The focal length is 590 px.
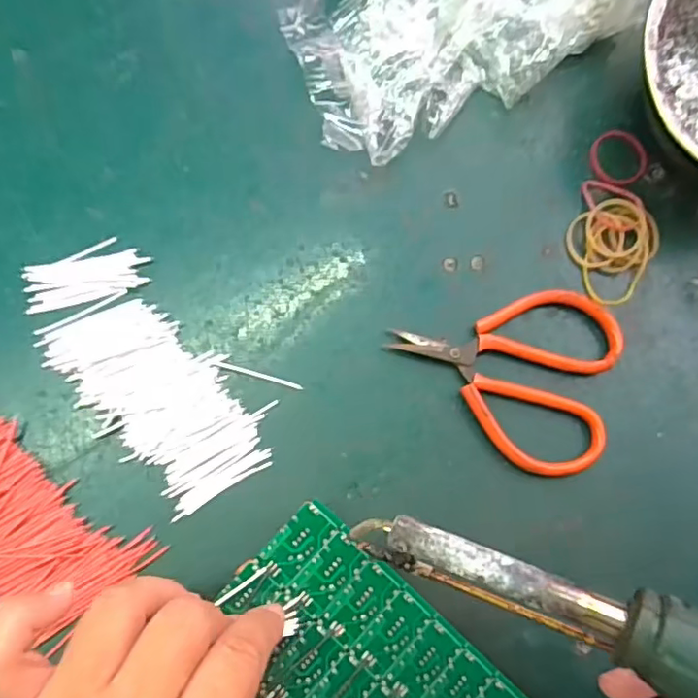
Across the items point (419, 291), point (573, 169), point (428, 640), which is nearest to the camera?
point (428, 640)

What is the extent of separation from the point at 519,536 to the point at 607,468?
61 millimetres

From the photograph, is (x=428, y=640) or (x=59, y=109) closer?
(x=428, y=640)

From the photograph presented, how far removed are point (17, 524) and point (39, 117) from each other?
0.615ft

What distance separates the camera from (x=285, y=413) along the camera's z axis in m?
0.276

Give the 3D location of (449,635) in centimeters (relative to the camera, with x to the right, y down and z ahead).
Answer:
(4.5, 12.9, 24.7)

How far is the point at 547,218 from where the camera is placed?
12.74 inches

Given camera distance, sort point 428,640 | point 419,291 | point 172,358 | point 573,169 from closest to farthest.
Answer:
point 428,640 → point 172,358 → point 419,291 → point 573,169

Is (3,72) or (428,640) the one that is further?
(3,72)

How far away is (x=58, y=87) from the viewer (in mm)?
298

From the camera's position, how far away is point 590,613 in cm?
18.4

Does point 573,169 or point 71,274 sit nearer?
point 71,274

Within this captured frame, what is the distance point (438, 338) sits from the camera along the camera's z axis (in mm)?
293

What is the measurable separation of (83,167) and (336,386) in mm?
155

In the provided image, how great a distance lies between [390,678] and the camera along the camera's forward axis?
0.238 m

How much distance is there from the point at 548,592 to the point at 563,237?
0.195m

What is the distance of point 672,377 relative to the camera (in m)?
0.310

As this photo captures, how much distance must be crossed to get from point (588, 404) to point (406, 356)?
97 mm

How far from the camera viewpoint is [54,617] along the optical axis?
182mm

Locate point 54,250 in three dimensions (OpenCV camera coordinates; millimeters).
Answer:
(-136, -42, 279)

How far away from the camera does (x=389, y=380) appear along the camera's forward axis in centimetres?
28.7

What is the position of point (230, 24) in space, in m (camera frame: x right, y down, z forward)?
(-0.058, -0.153, 0.315)

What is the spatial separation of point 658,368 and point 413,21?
0.703 ft
